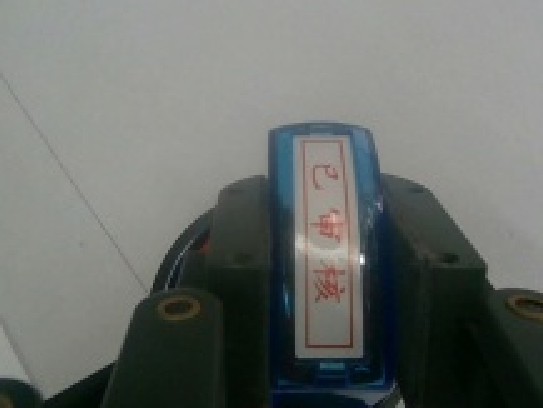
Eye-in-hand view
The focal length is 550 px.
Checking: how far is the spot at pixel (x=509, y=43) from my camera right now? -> Relative to the camera, the spot at pixel (x=509, y=43) sits at a depth of 18.1 cm.
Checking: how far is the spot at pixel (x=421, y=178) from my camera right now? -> Relative to the camera, the spot at pixel (x=421, y=178) sits at a depth of 16.3 cm.
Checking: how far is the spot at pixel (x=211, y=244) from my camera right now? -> Relative to the camera, the spot at pixel (x=211, y=244) sits at a depth of 8.3 cm.
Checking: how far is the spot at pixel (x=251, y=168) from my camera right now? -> Relative to the camera, the spot at pixel (x=251, y=168) sits at a depth of 16.9 cm.
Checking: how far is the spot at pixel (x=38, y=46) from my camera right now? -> Relative to the camera, the spot at pixel (x=38, y=46) sits at a depth of 19.6 cm.
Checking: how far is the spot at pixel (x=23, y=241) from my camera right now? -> Relative to the camera, the spot at pixel (x=23, y=241) sits at a depth of 16.5 cm.
